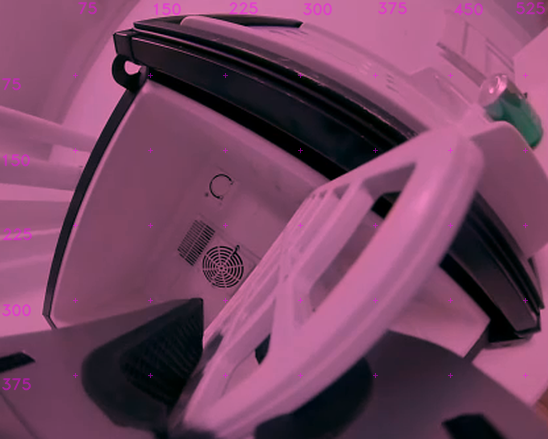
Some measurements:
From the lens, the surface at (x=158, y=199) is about 0.28 m away.
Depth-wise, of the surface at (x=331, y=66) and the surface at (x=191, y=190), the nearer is the surface at (x=331, y=66).
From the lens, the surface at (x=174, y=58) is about 0.11 m away.
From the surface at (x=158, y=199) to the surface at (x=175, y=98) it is 0.19 m.
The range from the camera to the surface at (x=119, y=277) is 0.29 m.
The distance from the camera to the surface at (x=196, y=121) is 0.17 m.
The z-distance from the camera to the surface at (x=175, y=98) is 0.15 m.
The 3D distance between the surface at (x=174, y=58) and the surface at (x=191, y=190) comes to 0.27 m.
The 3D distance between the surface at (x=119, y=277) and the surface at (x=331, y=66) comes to 0.42 m.
